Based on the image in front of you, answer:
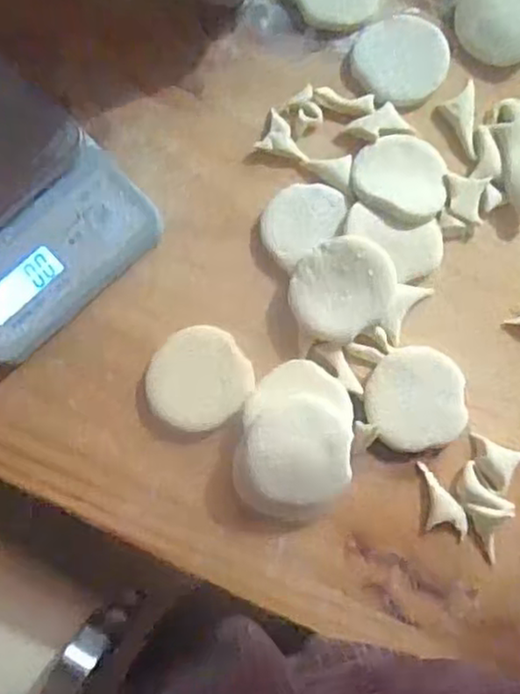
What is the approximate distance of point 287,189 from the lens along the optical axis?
0.525 metres

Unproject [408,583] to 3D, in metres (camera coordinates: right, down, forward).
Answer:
(0.104, 0.166, 0.480)

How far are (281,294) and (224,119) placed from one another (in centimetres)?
14.9

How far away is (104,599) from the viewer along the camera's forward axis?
1.972 ft

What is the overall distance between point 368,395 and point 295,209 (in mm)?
148

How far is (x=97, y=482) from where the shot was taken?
495 mm

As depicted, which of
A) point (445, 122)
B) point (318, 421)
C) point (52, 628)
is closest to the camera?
point (318, 421)

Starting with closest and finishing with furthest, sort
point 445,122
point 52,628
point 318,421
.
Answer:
point 318,421, point 445,122, point 52,628

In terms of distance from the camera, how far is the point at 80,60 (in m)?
0.547

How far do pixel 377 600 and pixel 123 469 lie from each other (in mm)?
201

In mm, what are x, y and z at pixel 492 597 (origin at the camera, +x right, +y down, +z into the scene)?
(162, 175, 477)

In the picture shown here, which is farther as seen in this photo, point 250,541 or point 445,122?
point 445,122

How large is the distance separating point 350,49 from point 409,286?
19.9 cm

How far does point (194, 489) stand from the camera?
49.4 centimetres

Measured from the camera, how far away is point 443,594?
0.478 meters

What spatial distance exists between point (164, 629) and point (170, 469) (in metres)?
0.192

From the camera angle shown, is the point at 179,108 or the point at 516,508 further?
the point at 179,108

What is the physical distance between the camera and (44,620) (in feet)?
1.969

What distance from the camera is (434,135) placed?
0.537 m

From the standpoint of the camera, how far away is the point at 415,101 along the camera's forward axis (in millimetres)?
541

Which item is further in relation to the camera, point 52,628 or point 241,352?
point 52,628

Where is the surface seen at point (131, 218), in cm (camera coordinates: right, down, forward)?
(-9.3, -9.2, 50.8)

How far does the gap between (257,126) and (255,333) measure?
16.4cm
